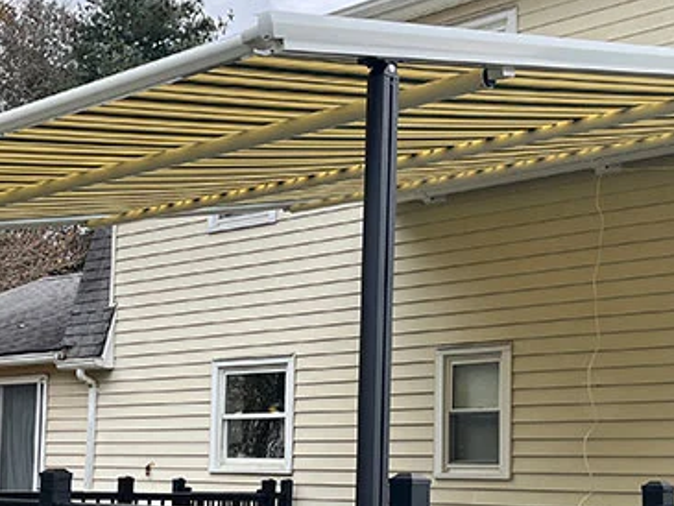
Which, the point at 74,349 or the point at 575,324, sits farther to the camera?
the point at 74,349

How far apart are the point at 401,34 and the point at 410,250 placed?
6363mm

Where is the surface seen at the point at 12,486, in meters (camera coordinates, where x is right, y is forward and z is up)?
(-3.63, 13.25, -2.61)

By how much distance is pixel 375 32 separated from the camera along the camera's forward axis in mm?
3172

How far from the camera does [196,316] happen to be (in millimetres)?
11253

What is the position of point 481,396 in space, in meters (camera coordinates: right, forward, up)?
(1.09, 9.03, -1.08)

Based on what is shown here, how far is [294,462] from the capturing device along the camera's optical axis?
10.1m

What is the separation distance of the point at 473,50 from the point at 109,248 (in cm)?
973

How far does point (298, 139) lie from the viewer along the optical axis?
187 inches

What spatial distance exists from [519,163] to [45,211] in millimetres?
2911

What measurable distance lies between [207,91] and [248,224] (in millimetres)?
7158

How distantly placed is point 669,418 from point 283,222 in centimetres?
401

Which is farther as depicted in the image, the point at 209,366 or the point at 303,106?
the point at 209,366

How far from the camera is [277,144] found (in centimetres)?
491

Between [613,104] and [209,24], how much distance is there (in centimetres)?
2340

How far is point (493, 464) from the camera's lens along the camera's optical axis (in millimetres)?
8852

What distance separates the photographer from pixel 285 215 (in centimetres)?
1049

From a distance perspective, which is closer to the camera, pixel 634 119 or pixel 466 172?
pixel 634 119

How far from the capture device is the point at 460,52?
3.38m

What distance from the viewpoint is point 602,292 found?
27.1ft

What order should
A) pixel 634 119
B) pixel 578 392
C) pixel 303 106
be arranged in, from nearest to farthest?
pixel 303 106 < pixel 634 119 < pixel 578 392

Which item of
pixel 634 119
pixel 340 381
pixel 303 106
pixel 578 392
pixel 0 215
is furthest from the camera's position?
pixel 340 381

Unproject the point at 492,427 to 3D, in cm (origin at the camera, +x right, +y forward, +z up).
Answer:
(116, 893, -131)
